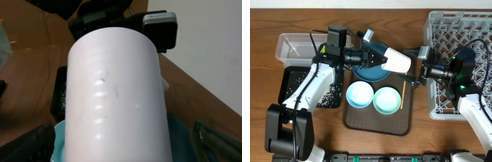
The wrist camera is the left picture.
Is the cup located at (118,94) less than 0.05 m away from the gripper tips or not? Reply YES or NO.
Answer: YES
